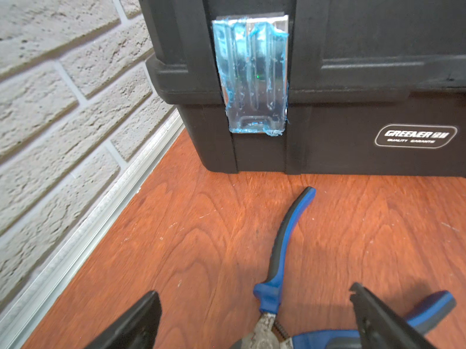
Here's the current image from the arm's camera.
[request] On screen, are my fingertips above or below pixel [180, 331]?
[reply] In the photo, the fingertips are above pixel [180, 331].
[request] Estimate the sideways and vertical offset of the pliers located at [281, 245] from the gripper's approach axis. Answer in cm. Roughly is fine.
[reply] The gripper should go 2 centimeters right and 3 centimeters down.
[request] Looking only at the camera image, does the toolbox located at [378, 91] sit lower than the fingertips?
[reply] No.
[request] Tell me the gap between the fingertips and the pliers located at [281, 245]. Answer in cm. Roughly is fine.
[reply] It's 7 centimeters.
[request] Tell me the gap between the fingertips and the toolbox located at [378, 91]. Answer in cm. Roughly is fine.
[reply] It's 14 centimeters.
